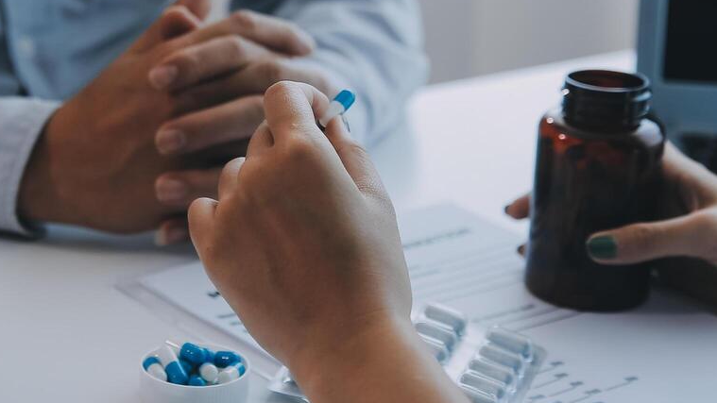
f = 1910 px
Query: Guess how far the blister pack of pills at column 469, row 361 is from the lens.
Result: Close to 770 mm.
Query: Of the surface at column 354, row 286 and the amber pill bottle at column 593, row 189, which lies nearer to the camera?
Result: Pretty sure it's the surface at column 354, row 286.
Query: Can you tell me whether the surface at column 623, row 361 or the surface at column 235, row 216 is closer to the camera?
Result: The surface at column 235, row 216 is nearer the lens.
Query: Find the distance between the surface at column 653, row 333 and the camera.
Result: Close to 824 mm.
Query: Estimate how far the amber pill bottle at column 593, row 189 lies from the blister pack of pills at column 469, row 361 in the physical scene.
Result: Around 106 mm.
